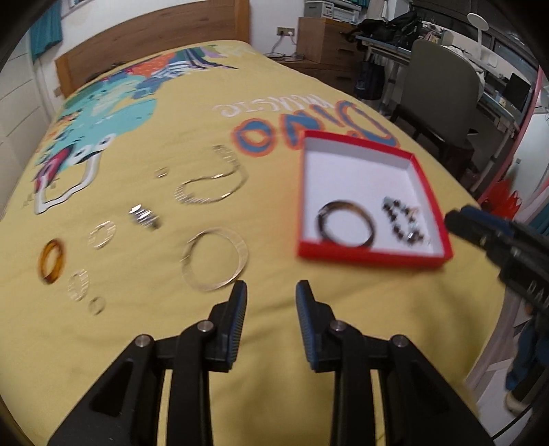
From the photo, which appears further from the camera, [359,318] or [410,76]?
[410,76]

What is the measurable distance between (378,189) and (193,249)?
0.896ft

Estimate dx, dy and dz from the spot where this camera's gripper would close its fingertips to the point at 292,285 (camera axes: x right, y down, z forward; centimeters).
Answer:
(2.1, 1.9, 7.5)

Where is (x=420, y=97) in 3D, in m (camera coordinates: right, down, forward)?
(0.698, -0.626, 0.654)

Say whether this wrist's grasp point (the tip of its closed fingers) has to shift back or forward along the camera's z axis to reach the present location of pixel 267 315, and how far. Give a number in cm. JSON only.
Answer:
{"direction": "forward", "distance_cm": 5.8}

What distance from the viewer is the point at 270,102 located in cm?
43.9

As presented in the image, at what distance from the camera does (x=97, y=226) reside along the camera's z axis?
0.762 feet

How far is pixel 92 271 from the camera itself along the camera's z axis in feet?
0.647

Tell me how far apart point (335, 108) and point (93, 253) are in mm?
561

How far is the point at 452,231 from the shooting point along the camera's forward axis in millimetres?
116

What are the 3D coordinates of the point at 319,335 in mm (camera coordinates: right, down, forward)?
(19, 41, 75)

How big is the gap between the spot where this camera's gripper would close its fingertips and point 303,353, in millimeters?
91

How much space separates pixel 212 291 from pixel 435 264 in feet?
0.871

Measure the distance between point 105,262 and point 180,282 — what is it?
0.117 m

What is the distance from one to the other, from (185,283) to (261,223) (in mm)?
109

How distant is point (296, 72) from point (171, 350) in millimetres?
963

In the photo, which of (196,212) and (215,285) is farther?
(196,212)

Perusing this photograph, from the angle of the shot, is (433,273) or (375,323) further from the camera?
(433,273)

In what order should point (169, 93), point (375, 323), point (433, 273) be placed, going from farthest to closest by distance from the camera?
point (169, 93), point (433, 273), point (375, 323)

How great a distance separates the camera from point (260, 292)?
0.200 m

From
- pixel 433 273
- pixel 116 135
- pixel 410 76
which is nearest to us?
pixel 433 273

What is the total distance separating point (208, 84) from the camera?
549mm

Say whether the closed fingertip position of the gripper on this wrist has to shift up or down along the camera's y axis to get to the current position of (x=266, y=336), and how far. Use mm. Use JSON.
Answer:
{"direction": "down", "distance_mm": 63}

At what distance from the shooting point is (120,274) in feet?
0.655

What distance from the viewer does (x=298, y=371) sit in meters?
0.158

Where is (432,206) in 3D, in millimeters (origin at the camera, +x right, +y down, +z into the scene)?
(235, -36, 242)

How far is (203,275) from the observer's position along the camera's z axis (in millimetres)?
207
